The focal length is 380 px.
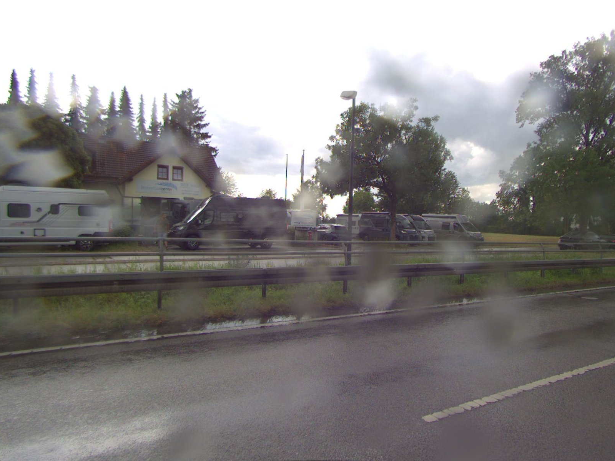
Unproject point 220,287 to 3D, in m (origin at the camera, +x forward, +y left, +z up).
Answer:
(8.26, 1.89, -1.19)

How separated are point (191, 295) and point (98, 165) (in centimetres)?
2585

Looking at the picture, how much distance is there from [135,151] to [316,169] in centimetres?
1656

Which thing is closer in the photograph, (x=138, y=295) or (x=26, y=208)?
(x=138, y=295)

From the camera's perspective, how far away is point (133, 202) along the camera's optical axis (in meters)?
29.6

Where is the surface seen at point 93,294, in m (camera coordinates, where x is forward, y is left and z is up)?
(7.25, 4.03, -1.17)

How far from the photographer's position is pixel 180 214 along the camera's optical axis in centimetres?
2666

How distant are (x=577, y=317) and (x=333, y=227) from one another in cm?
2078

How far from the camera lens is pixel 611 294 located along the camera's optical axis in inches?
374

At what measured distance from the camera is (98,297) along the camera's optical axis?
23.8 feet

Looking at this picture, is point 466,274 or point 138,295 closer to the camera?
point 138,295

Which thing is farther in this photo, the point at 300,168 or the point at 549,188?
the point at 549,188

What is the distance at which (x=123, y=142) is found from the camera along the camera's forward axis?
3281 cm

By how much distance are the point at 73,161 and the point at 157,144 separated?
14.5 meters

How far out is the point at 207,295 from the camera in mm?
7438

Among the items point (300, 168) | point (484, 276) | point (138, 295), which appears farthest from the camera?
point (300, 168)

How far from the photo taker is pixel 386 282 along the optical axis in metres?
9.55

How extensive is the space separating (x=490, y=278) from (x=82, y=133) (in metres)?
33.1

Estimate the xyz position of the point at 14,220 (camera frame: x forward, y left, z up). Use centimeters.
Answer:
(1538, 1161, 39)

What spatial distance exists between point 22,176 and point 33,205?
3.49 metres

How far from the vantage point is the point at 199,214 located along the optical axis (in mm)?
19248

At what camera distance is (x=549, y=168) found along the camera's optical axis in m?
41.8

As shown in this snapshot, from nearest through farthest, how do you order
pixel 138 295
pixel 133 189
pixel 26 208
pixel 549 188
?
pixel 138 295
pixel 26 208
pixel 133 189
pixel 549 188
